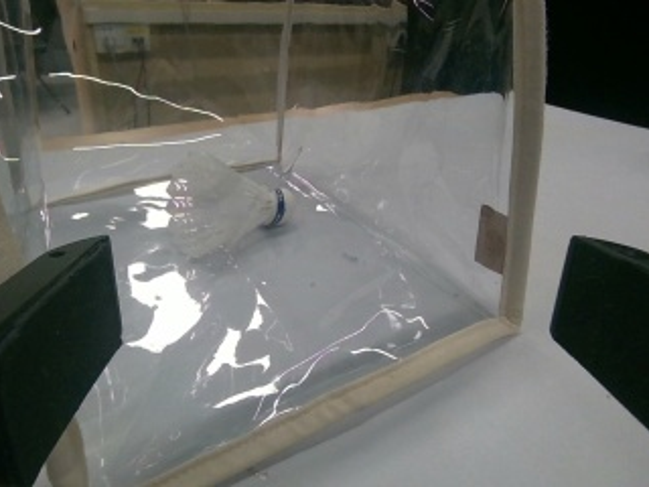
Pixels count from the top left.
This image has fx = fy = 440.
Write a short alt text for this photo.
A shuttlecock lying inside a clear plastic container with beige fabric edging on a white table.
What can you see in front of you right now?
Between my two black gripper fingers is a transparent plastic container with beige trim, holding a white shuttlecock and resting on a white surface.
How long would a straight line from the small tan tag at (493, 238) to the shuttlecock at (230, 207) be, in millimetres? A rough figure will do.
180 millimetres
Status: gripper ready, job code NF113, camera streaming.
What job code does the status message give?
NF113
Which is the closer of the two, the spot at (134, 412) or the small tan tag at (493, 238)?
the spot at (134, 412)
Is it the spot at (633, 214) or the spot at (307, 396) that's farther from the camera?
the spot at (633, 214)
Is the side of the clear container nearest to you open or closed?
The side facing me looks open.
Tell me how far into the scene the shuttlecock at (230, 207) sits, measured from the camera. Measure in millimetres. A rough figure will do.
314 millimetres
